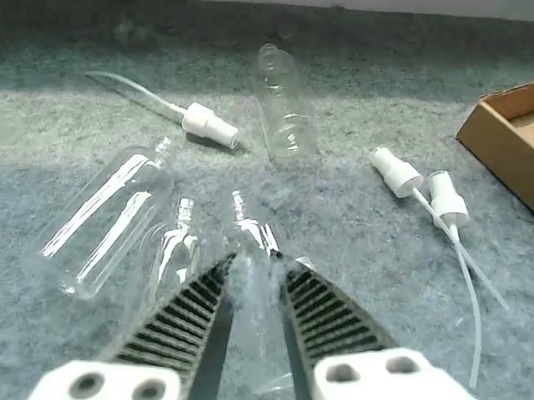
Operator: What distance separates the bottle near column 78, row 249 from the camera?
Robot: 22.7cm
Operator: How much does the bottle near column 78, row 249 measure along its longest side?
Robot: 12.6cm
